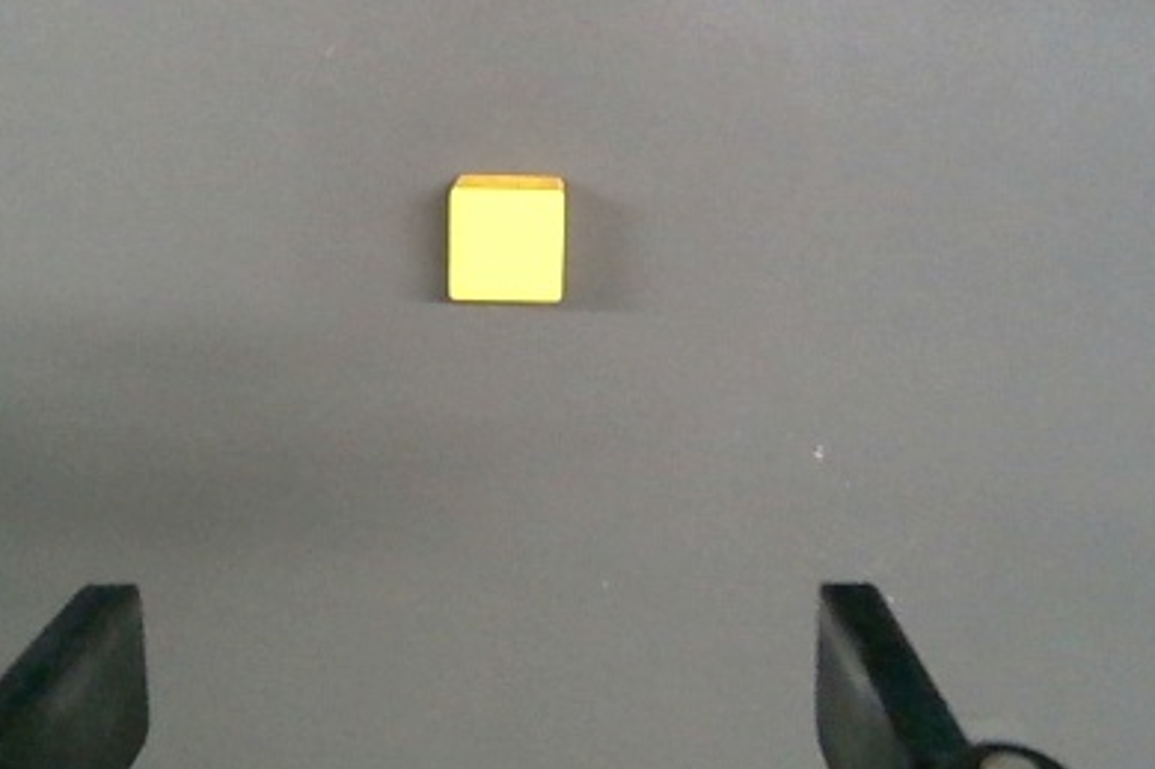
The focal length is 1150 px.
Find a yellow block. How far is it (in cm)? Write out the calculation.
Position in the image: (503, 215)
Opposite edges: (506, 176), (506, 301)
Size in the image = 301 - 176 = 125 px
True size ≈ 5.5 cm
Depth = focal length * true size / size in the image = 1150 * 5.5 / 125 = 50.6 cm
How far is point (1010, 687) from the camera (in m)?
0.589
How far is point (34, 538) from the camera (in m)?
0.576
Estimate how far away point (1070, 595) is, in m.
0.582
